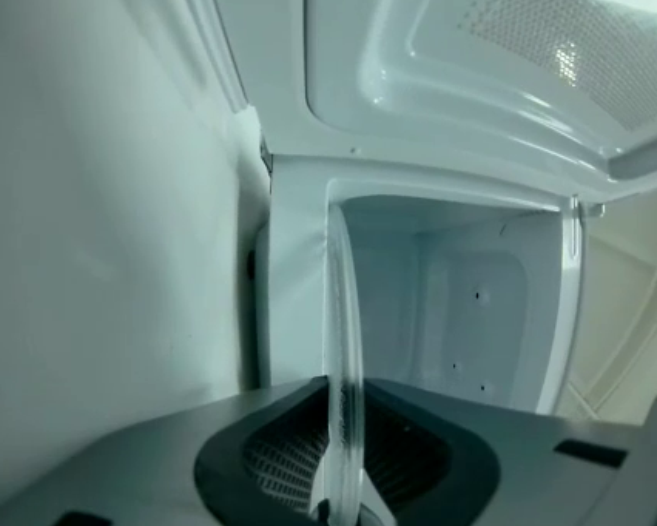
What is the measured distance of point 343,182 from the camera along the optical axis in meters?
0.111

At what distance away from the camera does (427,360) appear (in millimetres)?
343

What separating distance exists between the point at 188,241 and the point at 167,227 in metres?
0.013

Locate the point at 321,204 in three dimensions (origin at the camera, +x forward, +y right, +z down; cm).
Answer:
(10.9, -0.3, -2.8)

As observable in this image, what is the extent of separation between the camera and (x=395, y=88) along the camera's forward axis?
61 mm

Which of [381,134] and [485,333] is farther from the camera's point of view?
[485,333]

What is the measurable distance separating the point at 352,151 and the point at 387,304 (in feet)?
1.011

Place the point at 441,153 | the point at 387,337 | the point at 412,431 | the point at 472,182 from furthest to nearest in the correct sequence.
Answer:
the point at 387,337 → the point at 472,182 → the point at 441,153 → the point at 412,431

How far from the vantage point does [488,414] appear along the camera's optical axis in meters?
0.058

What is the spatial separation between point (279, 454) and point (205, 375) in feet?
0.139

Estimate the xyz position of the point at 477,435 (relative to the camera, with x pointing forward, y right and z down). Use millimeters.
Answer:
(49, 41, 49)

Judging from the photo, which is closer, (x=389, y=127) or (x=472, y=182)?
(x=389, y=127)

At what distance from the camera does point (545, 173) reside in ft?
0.288

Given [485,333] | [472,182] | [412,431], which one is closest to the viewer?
[412,431]

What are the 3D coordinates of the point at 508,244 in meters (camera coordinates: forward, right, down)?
(0.182, 0.167, -0.017)

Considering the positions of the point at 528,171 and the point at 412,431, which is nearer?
the point at 412,431

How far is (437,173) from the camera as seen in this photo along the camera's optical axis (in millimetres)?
109

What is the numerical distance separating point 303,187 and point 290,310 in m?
0.059

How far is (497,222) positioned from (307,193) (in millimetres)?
196

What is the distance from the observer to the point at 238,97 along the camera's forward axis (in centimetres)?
6.2

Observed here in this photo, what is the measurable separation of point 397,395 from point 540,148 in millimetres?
118

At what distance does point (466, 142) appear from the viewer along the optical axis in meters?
0.077

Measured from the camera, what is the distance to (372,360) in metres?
0.369
